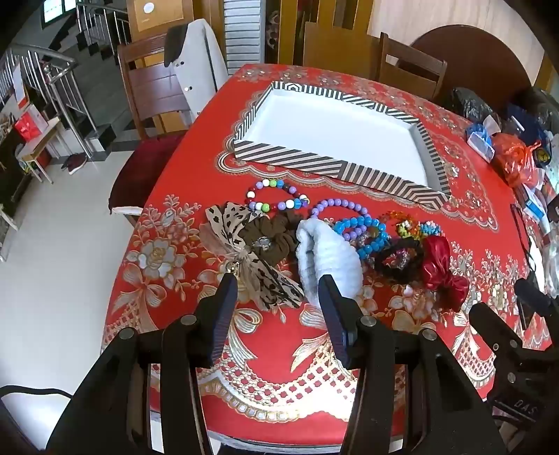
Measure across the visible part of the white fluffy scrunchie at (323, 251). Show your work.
Actual size ≈ 5.7 cm
Edge pixels: (298, 267), (356, 252)
Apparent size = √((356 - 298)² + (267 - 252)²) = 60 px
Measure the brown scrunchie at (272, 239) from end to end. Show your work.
Actual size ≈ 6.4 cm
Edge pixels: (252, 250), (300, 215)
Apparent size = √((300 - 252)² + (250 - 215)²) = 59 px
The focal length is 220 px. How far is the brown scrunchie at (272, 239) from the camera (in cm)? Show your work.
Distance = focal length × actual size / apparent size = 220 × 6.4 / 59 = 23.9 cm
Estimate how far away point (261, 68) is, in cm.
50.8
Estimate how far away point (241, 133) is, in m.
0.28
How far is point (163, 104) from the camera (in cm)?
73.0
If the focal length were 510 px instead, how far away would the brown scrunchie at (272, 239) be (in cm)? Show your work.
Distance = focal length × actual size / apparent size = 510 × 6.4 / 59 = 55.3 cm
